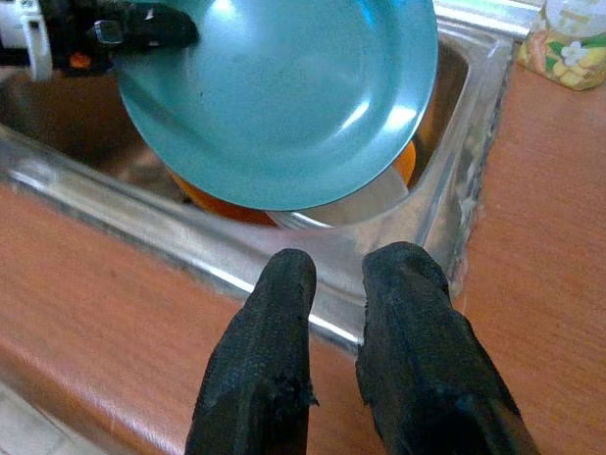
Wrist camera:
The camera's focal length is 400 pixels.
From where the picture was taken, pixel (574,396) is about 15.5 centimeters away.
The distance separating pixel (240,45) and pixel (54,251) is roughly 19.5 centimeters.
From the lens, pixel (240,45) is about 29.3 centimeters away.
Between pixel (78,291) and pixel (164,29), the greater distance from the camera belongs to pixel (164,29).
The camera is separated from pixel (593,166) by 27.7 centimeters.
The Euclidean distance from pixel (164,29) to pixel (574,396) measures 31.5 centimeters.
